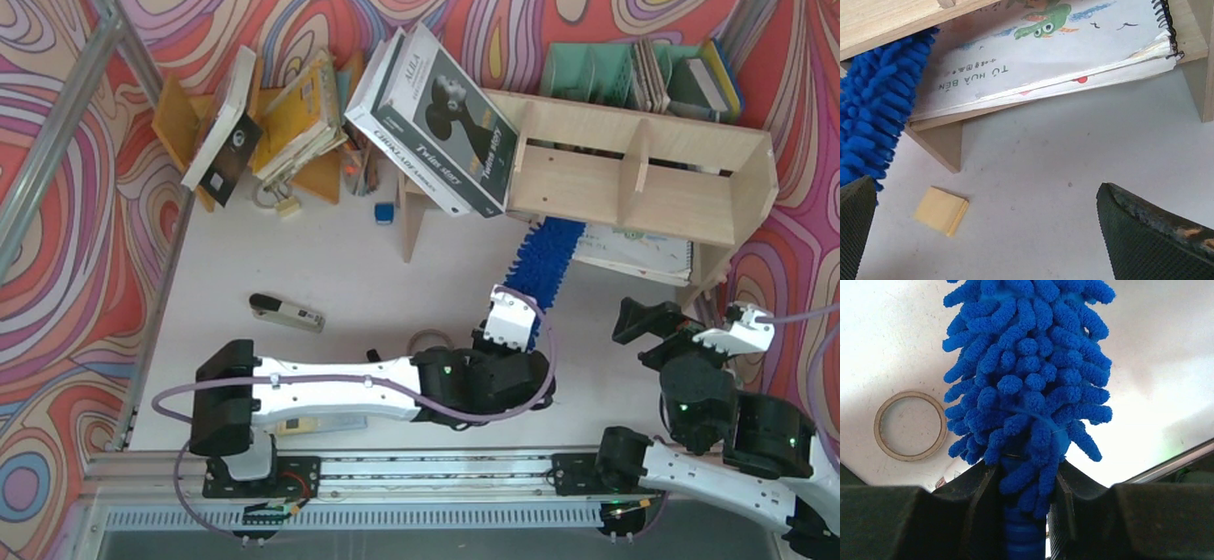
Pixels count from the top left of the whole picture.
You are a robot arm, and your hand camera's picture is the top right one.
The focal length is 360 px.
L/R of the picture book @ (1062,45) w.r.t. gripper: Right
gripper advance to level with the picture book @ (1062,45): 0.222 meters
